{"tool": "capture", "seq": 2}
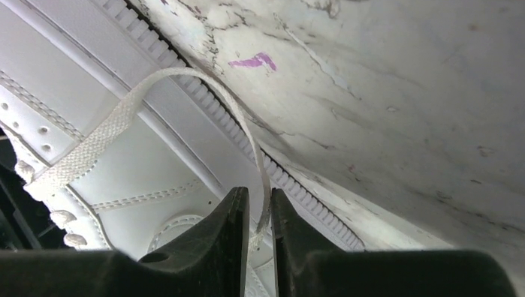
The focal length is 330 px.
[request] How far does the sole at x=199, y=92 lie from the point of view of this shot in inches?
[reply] 5.5
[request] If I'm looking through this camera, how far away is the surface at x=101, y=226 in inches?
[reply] 5.4
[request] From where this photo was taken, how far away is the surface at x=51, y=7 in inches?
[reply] 4.5
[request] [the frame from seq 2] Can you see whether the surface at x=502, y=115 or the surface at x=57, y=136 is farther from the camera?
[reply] surface at x=57, y=136
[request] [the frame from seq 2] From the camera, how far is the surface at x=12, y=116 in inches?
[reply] 4.6
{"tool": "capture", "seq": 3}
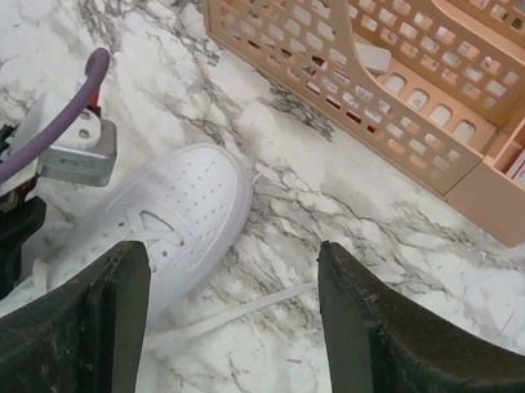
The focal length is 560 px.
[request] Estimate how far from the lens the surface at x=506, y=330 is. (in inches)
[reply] 17.0
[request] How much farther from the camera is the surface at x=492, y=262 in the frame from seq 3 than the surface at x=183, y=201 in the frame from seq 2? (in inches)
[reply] 11.8
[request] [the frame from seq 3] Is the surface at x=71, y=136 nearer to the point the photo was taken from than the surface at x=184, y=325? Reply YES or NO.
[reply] YES
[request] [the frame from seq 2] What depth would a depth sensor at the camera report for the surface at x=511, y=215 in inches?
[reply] 2.5
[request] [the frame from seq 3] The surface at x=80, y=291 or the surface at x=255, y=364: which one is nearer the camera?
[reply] surface at x=80, y=291
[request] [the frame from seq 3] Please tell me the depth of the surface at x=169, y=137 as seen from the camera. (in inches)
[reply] 18.6
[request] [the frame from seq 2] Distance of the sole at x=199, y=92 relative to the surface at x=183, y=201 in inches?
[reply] 1.9
